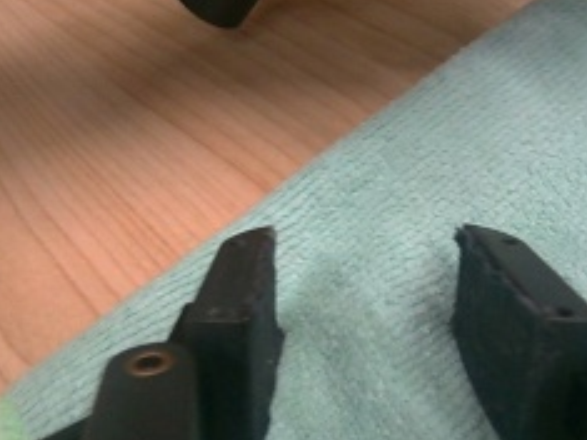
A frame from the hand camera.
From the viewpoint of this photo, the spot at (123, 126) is 6.3 inches away.
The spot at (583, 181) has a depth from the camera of 4.2 inches.
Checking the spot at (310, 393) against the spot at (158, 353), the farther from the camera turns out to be the spot at (310, 393).
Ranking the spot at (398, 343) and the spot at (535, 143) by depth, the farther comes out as the spot at (535, 143).
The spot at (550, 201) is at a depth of 4.2 inches.
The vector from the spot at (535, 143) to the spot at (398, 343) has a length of 2.3 inches.
